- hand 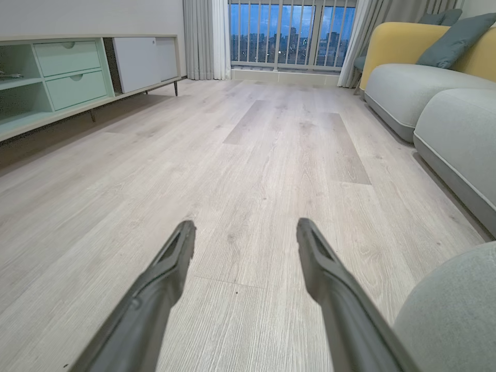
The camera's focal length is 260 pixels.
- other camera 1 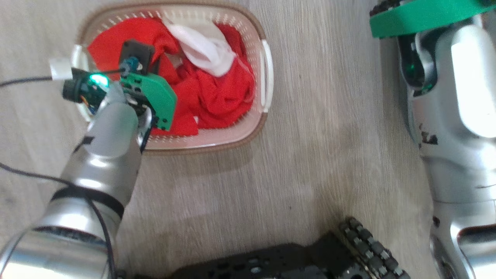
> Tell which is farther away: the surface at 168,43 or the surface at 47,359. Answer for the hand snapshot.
the surface at 168,43
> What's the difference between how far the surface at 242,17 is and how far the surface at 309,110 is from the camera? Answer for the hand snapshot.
1.2 metres
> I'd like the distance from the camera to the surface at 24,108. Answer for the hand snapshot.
1.2 metres
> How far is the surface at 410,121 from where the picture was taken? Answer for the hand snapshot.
1.5 metres
